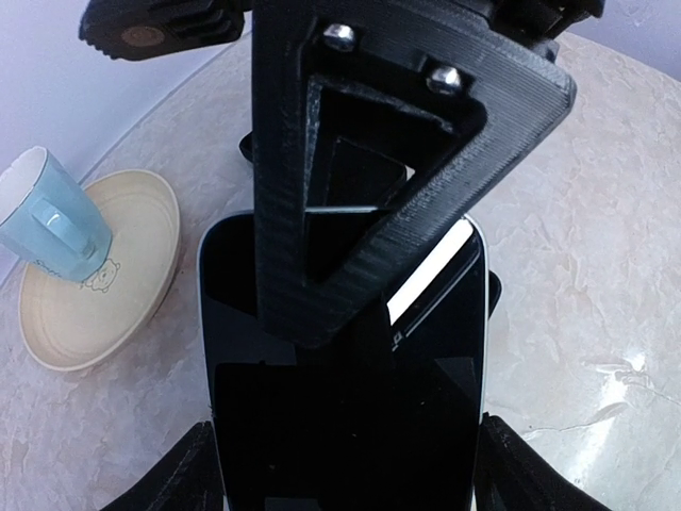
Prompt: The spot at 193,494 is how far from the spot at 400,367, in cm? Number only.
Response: 6.1

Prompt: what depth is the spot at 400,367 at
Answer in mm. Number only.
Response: 86

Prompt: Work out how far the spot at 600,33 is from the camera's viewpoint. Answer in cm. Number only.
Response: 38.3

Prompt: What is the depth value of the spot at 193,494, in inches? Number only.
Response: 3.0

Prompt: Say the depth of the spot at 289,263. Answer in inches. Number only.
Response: 3.2

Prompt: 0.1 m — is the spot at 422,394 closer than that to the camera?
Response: yep

